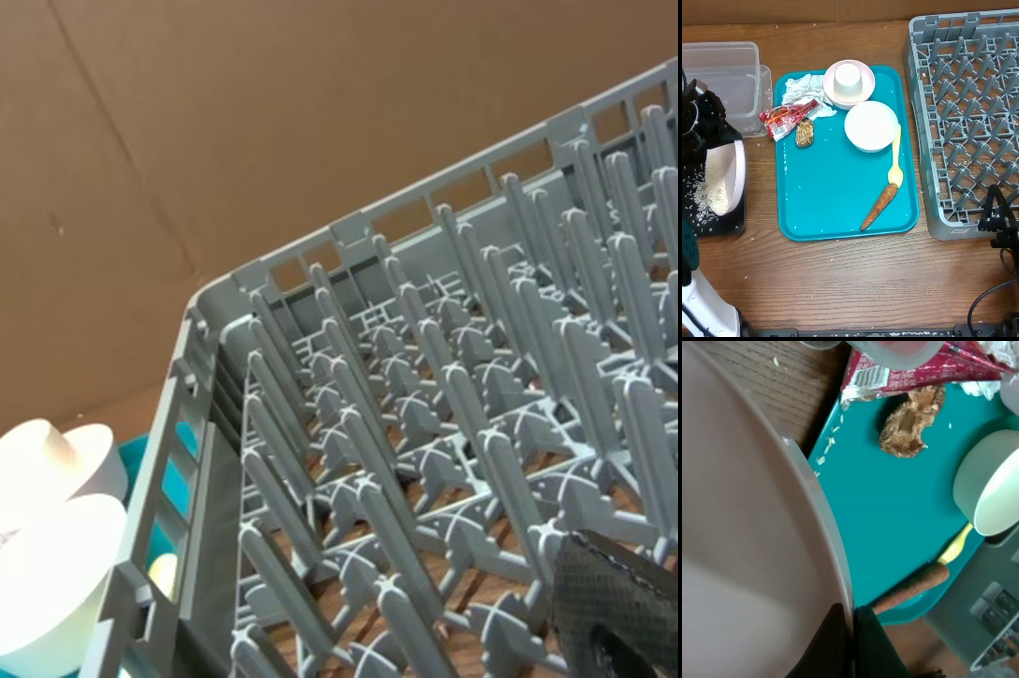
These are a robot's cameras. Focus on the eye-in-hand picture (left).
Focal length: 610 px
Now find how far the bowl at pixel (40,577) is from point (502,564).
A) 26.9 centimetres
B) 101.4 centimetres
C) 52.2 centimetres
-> A
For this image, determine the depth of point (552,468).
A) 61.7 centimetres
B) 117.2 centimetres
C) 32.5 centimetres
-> C
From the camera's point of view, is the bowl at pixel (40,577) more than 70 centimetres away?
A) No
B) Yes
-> A
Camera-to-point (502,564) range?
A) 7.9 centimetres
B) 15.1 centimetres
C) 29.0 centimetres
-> C
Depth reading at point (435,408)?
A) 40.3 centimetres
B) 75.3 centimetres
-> A
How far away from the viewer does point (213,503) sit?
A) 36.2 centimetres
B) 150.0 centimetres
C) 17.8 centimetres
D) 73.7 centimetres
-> A
